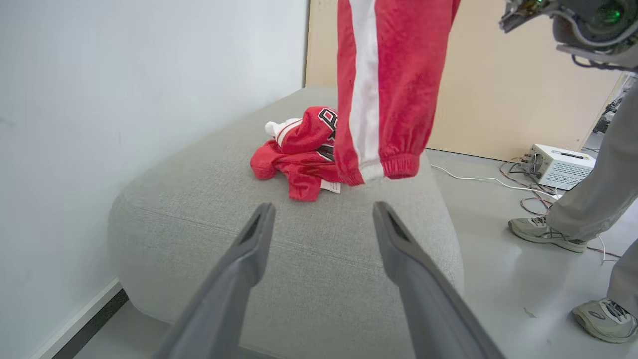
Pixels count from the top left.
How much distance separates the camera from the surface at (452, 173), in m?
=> 1.287
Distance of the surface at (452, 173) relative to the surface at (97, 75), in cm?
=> 141.6
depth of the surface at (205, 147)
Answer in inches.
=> 18.1
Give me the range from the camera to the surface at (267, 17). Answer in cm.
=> 89.7
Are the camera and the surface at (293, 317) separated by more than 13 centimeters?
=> Yep
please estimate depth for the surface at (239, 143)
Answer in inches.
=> 18.5
